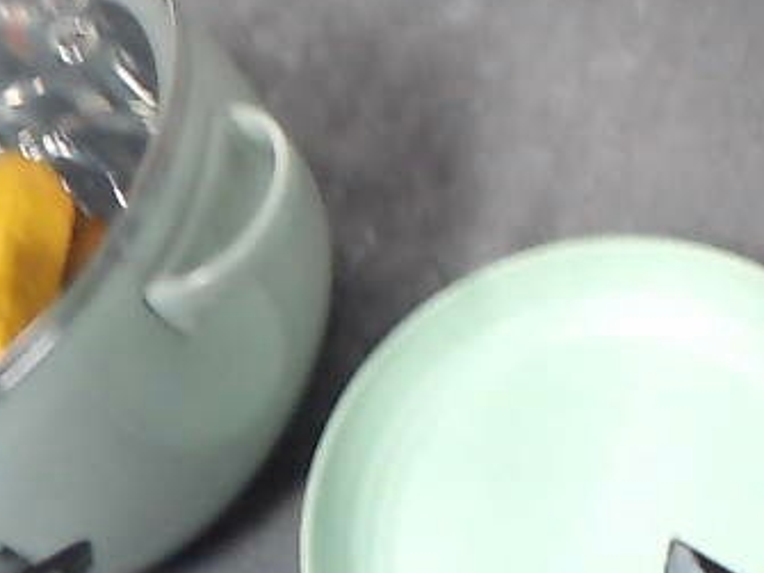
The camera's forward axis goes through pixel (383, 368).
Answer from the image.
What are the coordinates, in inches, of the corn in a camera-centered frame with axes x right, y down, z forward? (-5.6, -1.6, 15.5)
